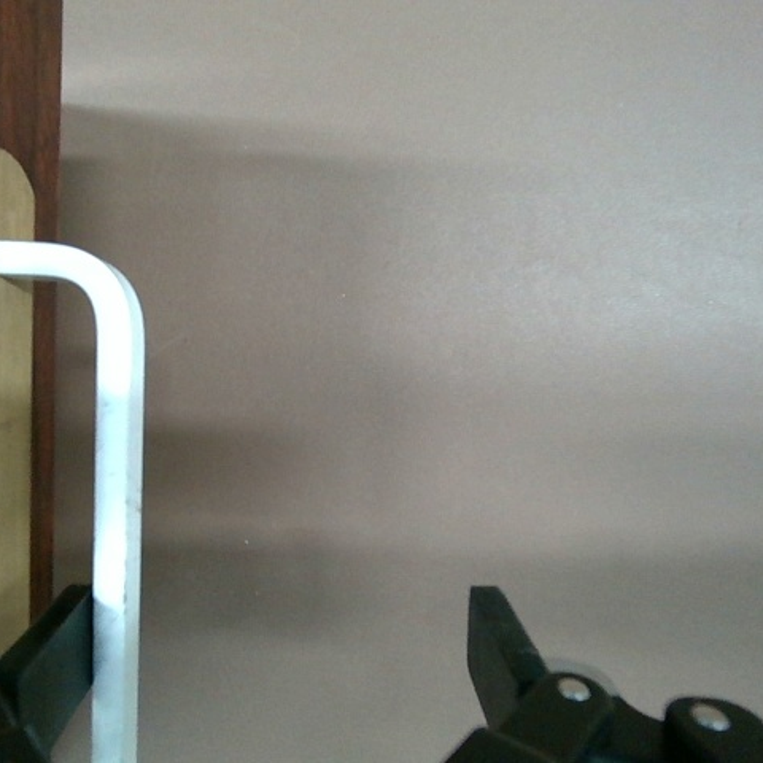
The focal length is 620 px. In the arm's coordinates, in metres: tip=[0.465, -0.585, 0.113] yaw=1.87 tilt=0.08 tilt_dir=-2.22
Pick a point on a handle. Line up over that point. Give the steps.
Handle: at (113, 477)
Spot straight below the gripper: (317, 515)
Offset right in the image ~ -0.034 m
Offset up in the image ~ 0.044 m
Image right, in the arm's axes = (cos(yaw), sin(yaw)) = (cos(1.87), sin(1.87)) = (-0.295, 0.956)
Image up, in the arm's axes = (-sin(yaw), cos(yaw)) = (-0.956, -0.295)
Move = offset right * image right + offset up * image up = -0.034 * (-0.295, 0.956) + 0.044 * (-0.956, -0.295) = (-0.032, -0.045) m
Target = tip + move = (0.465, -0.585) + (-0.032, -0.045) = (0.433, -0.630) m
Distance to move = sqrt((-0.032)**2 + (-0.045)**2) = 0.055 m
Lined up to begin with (within 0.02 m)? 0.055 >= 0.02, so no
